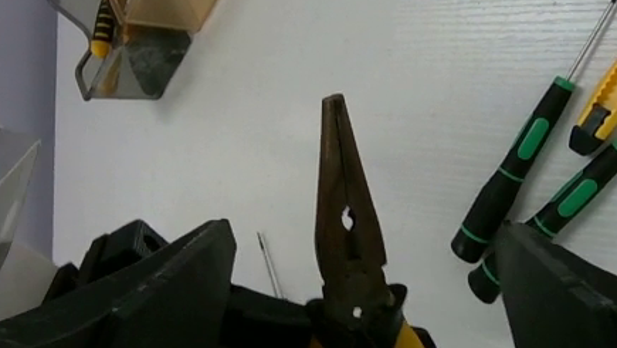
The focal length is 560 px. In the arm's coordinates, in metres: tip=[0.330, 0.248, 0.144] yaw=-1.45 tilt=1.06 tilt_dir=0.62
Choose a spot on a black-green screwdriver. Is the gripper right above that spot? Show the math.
Black-green screwdriver: at (576, 193)
Going straight down, the gripper lands at: (557, 205)
Offset right in the image ≈ 0.009 m
Offset up in the image ≈ 0.005 m
Image right, in the arm's axes = (cos(yaw), sin(yaw)) = (cos(-1.45), sin(-1.45)) = (0.121, -0.993)
Image up, in the arm's axes = (-sin(yaw), cos(yaw)) = (0.993, 0.121)
Move = offset right × image right + offset up × image up = 0.009 × (0.121, -0.993) + 0.005 × (0.993, 0.121) = (0.006, -0.008) m
New position = tip + move = (0.330, 0.248) + (0.006, -0.008) = (0.336, 0.240) m
Distance to move = √(0.006² + (-0.008)²) = 0.010 m
Lined up (within 0.02 m)? 0.010 < 0.02, so yes
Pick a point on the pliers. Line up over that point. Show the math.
Pliers: at (359, 321)
Going straight down, the gripper lands at: (557, 205)
Offset right in the image ≈ -0.013 m
Offset up in the image ≈ -0.029 m
Image right, in the arm's axes = (cos(yaw), sin(yaw)) = (cos(-1.45), sin(-1.45)) = (0.121, -0.993)
Image up, in the arm's axes = (-sin(yaw), cos(yaw)) = (0.993, 0.121)
Move = offset right × image right + offset up × image up = -0.013 × (0.121, -0.993) + (-0.029) × (0.993, 0.121) = (-0.030, 0.009) m
New position = tip + move = (0.330, 0.248) + (-0.030, 0.009) = (0.300, 0.257) m
Distance to move = √((-0.030)² + 0.009²) = 0.031 m
Lined up before moving (within 0.02 m)? 0.031 ≥ 0.02, so no
